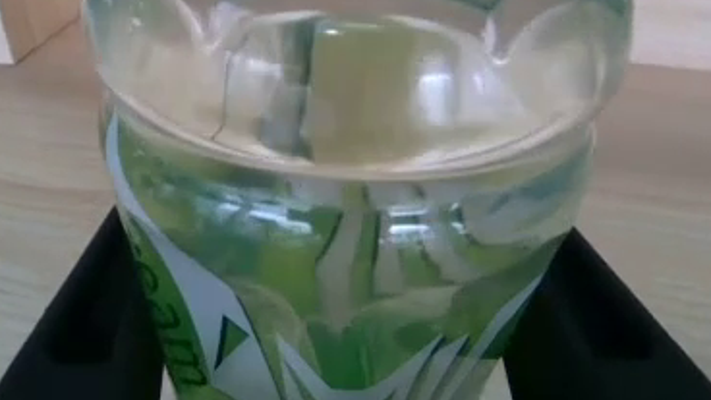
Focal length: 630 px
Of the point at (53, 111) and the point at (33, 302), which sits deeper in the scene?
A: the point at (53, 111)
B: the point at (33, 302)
A
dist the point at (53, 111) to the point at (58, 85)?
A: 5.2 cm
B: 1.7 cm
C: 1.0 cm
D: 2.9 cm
D
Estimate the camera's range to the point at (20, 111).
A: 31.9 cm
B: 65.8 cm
A
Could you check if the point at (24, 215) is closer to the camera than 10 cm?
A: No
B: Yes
A
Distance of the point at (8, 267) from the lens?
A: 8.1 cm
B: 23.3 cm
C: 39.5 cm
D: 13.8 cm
B
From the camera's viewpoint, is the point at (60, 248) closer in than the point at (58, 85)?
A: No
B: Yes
B
